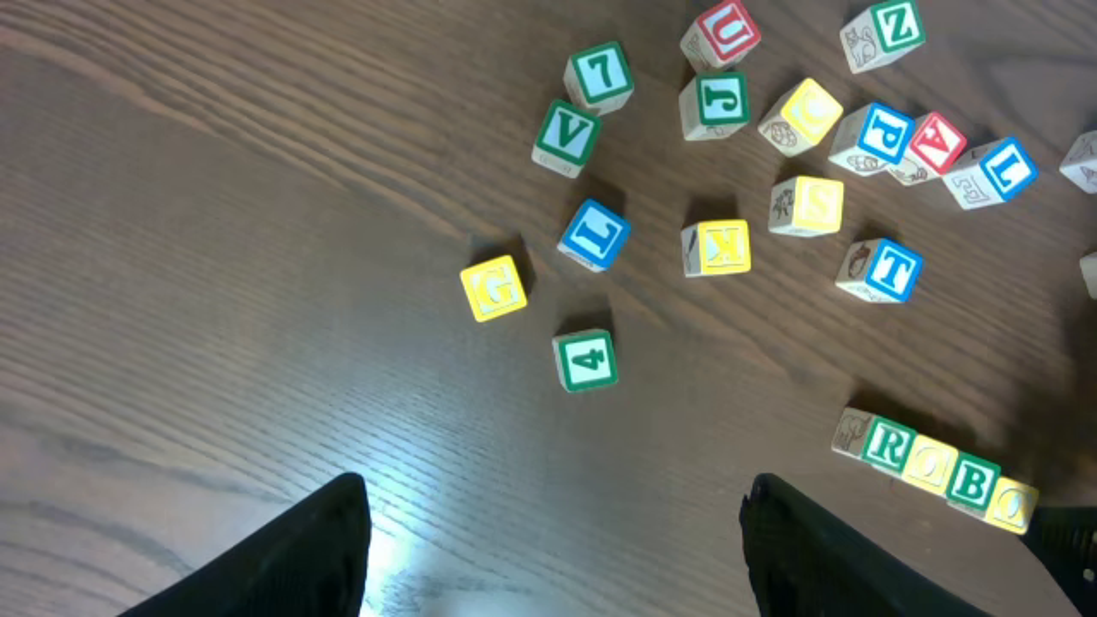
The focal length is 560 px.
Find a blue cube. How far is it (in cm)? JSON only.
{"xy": [592, 242], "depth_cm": 31.4}
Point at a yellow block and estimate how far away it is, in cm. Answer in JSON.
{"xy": [931, 463], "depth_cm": 33.6}
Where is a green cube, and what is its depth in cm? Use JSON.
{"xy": [585, 359], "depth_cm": 31.4}
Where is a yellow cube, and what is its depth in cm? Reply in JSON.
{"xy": [492, 290], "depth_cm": 30.9}
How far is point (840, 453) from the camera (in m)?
0.362
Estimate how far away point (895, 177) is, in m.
0.362
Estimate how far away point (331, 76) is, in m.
0.328
